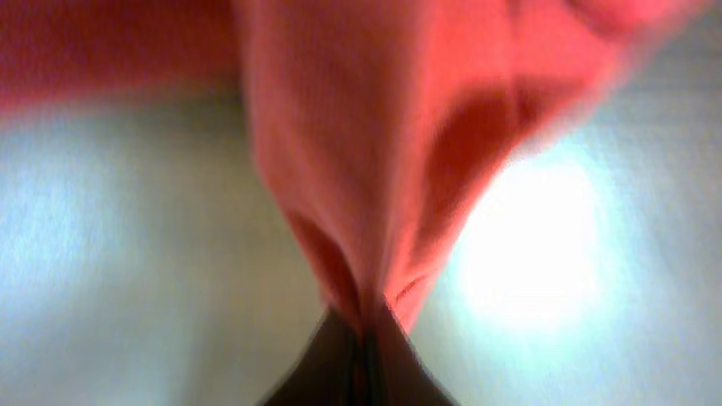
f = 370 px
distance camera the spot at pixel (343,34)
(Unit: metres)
0.098 m.
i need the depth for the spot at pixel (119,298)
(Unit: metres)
0.147 m.
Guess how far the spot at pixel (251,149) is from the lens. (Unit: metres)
0.113 m.
